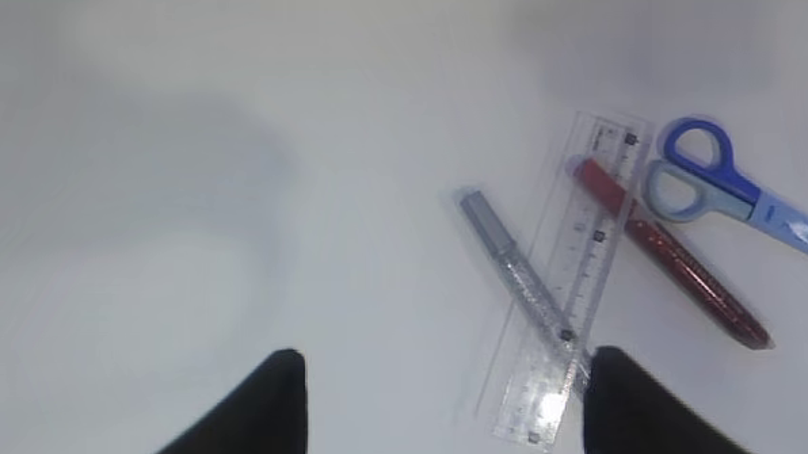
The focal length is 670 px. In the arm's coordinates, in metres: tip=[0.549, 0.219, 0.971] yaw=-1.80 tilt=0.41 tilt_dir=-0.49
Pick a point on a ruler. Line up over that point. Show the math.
Ruler: at (579, 233)
Spot straight below the gripper: (393, 297)
Gap right in the picture ≈ 0.091 m
Gap up in the picture ≈ 0.032 m
Picture right, in the arm's axes = (cos(yaw), sin(yaw)) = (cos(-1.80), sin(-1.80)) = (-0.227, -0.974)
Picture up, in the arm's axes = (-sin(yaw), cos(yaw)) = (0.974, -0.227)
Move = gap right * picture right + gap up * picture up = 0.091 * (-0.227, -0.974) + 0.032 * (0.974, -0.227) = (0.011, -0.096) m
New position = tip + move = (0.549, 0.219) + (0.011, -0.096) = (0.560, 0.123) m
Length of the move = sqrt(0.011^2 + (-0.096)^2) = 0.097 m
Lined up before the move (within 0.02 m)? 0.097 >= 0.02, so no
